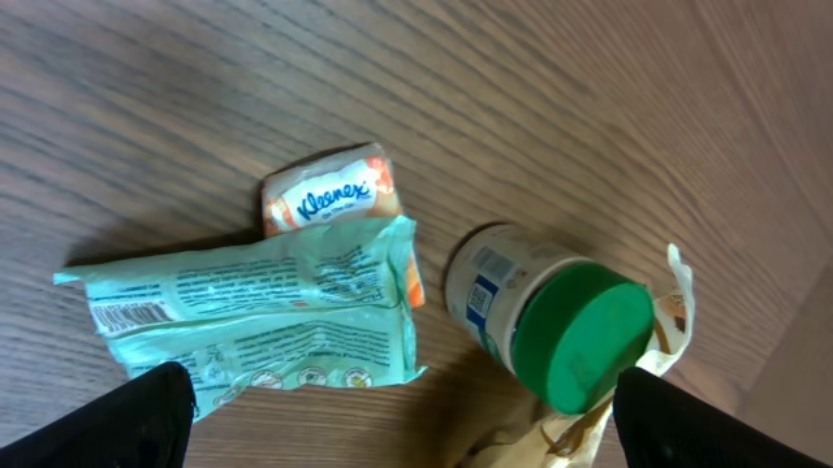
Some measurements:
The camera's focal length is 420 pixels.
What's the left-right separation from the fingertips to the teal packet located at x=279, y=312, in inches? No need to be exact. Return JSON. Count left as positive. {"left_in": 2}
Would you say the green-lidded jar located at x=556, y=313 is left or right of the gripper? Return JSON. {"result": "right"}
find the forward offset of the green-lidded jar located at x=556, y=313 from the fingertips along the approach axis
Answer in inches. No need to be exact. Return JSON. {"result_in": 3}
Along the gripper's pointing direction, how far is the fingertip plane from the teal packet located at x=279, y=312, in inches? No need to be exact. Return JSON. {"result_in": 2}
